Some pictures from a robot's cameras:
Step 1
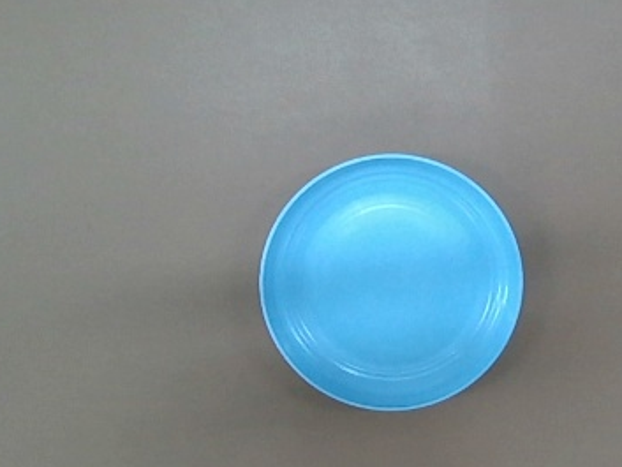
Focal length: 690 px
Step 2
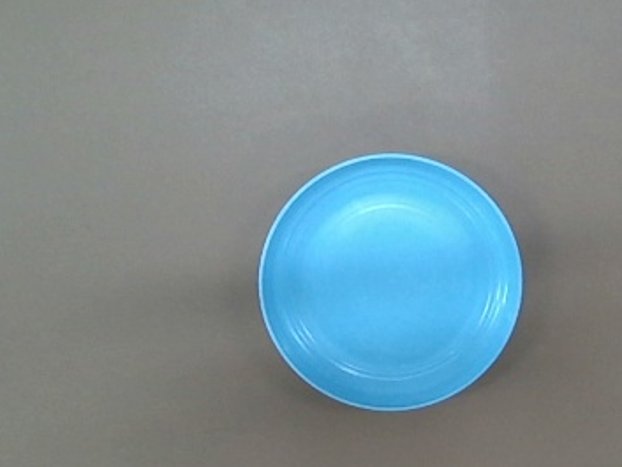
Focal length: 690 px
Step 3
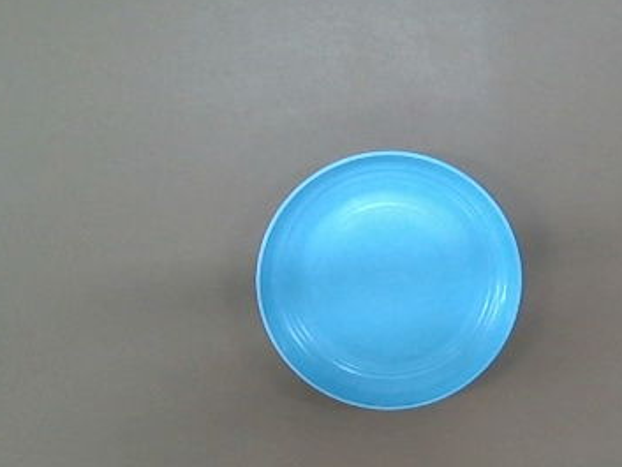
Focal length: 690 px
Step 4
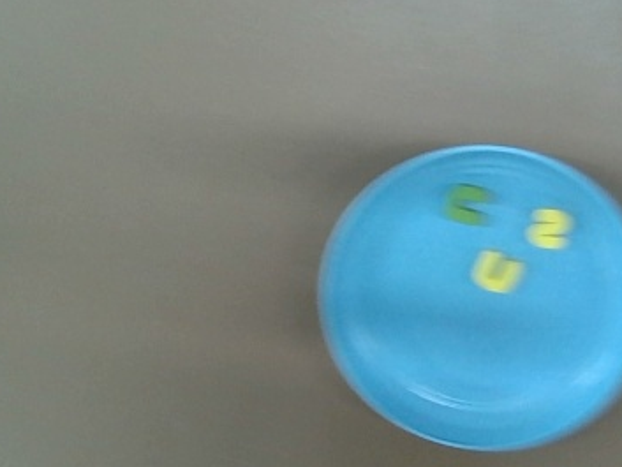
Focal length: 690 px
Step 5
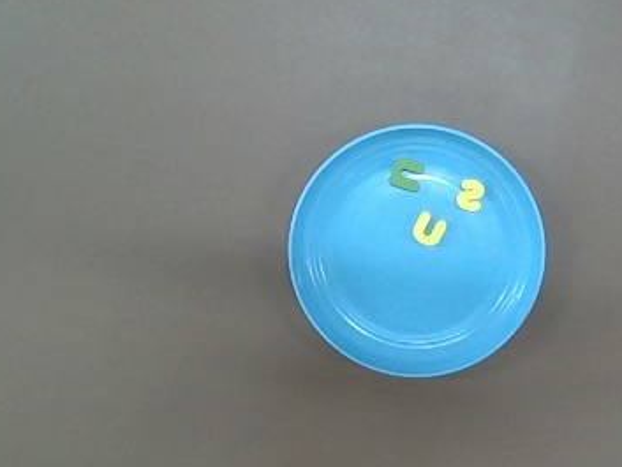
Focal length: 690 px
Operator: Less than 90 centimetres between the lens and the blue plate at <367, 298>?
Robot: Yes.
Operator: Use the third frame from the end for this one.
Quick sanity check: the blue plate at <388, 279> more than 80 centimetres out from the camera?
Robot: No.
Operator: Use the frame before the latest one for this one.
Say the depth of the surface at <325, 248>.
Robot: 44.7 centimetres.
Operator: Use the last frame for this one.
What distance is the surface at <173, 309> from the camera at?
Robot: 58.3 centimetres.
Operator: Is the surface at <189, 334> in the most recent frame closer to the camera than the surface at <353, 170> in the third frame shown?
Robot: No.
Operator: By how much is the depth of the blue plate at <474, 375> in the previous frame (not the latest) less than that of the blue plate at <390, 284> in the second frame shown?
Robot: 9.2 centimetres.
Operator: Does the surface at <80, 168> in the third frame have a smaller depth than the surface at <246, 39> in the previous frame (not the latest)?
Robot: No.
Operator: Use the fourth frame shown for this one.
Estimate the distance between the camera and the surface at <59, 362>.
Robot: 51.7 centimetres.
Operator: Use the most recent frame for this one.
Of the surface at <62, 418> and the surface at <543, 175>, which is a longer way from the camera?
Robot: The surface at <62, 418>.
